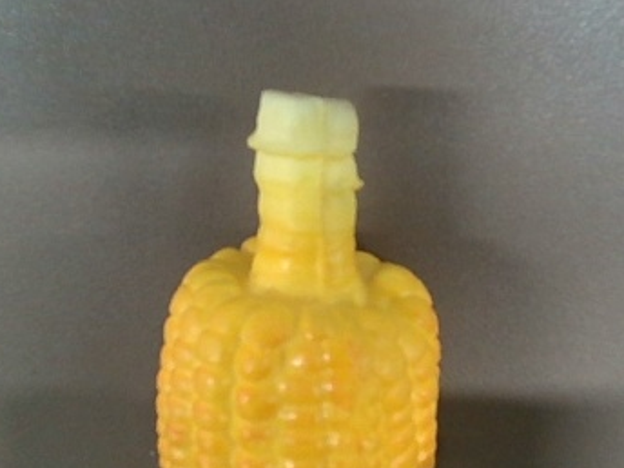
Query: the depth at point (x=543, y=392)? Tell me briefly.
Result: About 15 centimetres from the camera.
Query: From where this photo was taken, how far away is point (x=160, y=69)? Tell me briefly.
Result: About 14 centimetres.
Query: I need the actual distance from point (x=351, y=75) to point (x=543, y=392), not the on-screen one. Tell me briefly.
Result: Around 8 centimetres, point to point.
